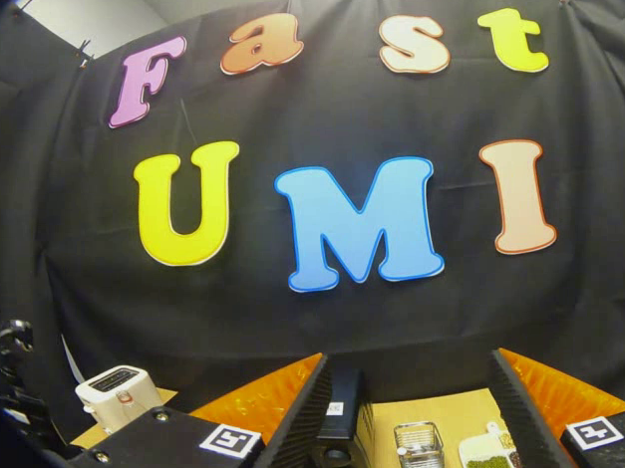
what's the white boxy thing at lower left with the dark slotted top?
A toaster
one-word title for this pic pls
Lettering
Give me the range from the camera to the surface at column 394, row 191. (Unit: inches) A rough figure will do.
27in
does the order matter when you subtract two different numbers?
Yes, swapping them flips the sign of the result.
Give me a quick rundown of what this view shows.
A black cloth backdrop fills most of the view, with big colorful letters spelling "Fast UMI". Two orange gripper fingers with black edges and square markers reach in at the bottom, and a few items sit on a tan surface below the backdrop.
What's the camera depth reading for the surface at column 481, row 227, in inches? A rough figure will do.
25in
How far from the camera would you say the point at column 345, row 442 is, in inches? A rough figure will do.
13in
